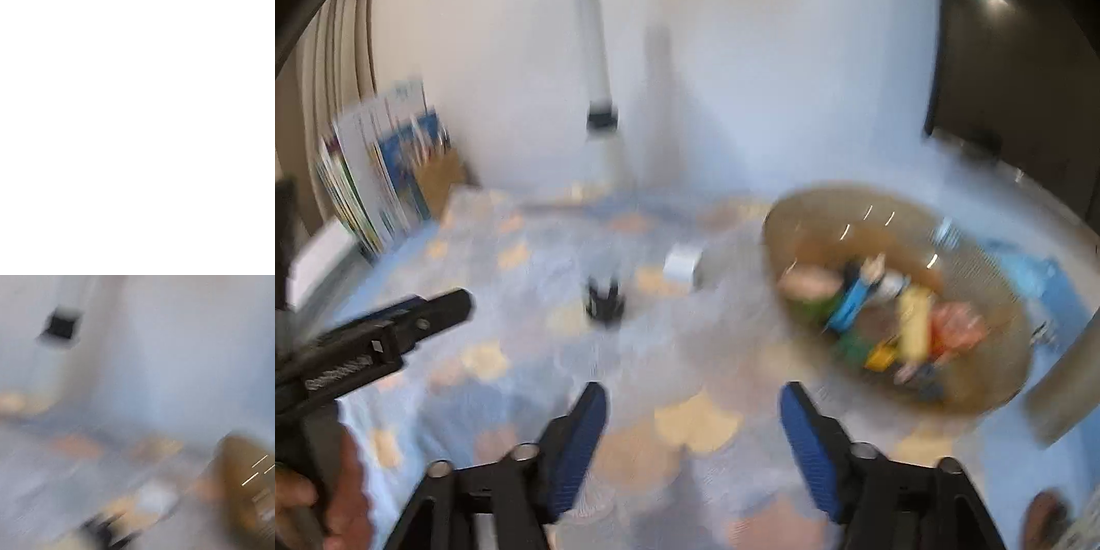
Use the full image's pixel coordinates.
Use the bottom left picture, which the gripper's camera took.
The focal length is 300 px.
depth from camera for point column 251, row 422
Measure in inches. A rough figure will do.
20 in.
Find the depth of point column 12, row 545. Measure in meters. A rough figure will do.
0.19 m.
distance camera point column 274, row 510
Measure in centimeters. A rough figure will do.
40 cm.
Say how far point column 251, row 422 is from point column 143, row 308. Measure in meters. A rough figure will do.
0.27 m.
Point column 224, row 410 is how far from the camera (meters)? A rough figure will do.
0.49 m.
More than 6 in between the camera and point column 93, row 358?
Yes.
